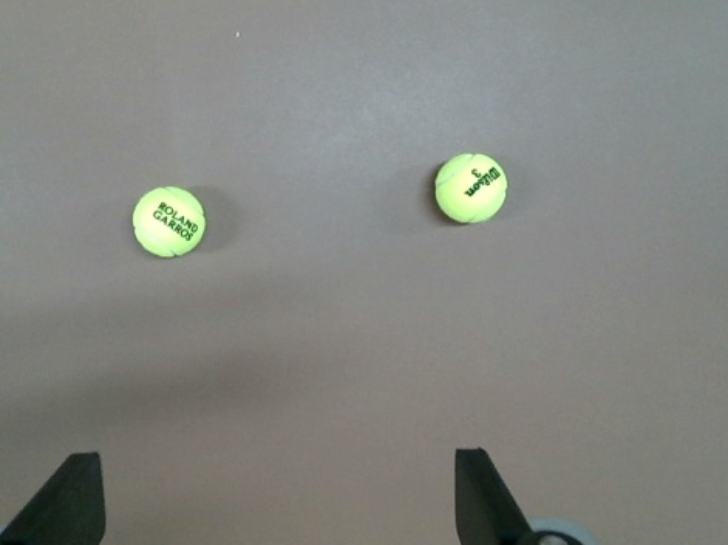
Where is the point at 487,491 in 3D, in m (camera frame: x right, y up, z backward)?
(0.026, -0.046, -0.130)

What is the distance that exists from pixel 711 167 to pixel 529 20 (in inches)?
9.85

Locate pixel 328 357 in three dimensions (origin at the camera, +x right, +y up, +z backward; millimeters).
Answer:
(-39, -89, -637)

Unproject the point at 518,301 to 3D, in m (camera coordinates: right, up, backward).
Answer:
(0.163, -0.031, -0.652)

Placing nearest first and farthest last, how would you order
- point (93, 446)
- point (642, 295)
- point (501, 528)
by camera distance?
point (501, 528)
point (93, 446)
point (642, 295)

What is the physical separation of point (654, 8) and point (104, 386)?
69.4 cm

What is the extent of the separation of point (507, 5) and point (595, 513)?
55.9 centimetres

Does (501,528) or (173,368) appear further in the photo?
(173,368)

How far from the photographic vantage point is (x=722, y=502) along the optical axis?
711 mm

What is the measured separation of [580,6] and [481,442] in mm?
470

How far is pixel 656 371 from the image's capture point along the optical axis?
0.68 meters

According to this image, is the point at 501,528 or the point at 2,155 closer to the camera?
the point at 501,528

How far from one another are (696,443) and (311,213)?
49.7cm

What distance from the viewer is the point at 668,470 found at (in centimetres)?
69.8

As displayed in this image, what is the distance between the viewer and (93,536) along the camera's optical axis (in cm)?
14.3

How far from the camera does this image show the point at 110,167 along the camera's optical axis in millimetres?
585

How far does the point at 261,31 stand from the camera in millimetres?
583

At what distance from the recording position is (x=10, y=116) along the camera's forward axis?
1.859 feet

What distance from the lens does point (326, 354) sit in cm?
63.7

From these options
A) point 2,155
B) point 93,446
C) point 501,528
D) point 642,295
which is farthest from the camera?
point 642,295

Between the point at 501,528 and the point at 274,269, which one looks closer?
the point at 501,528

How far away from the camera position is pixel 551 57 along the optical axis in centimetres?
61.9

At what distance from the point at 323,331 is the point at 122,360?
0.21 m
